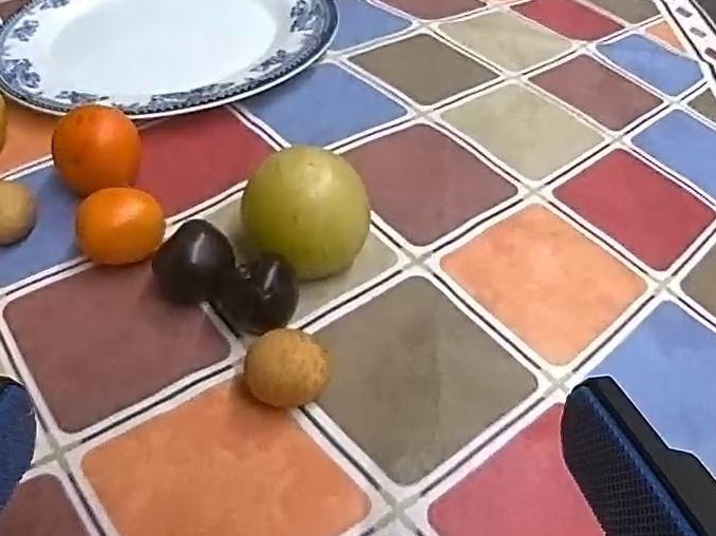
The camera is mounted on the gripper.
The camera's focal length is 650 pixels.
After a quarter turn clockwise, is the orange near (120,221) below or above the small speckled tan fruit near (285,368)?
Above
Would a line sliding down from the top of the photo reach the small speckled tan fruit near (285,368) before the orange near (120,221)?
No
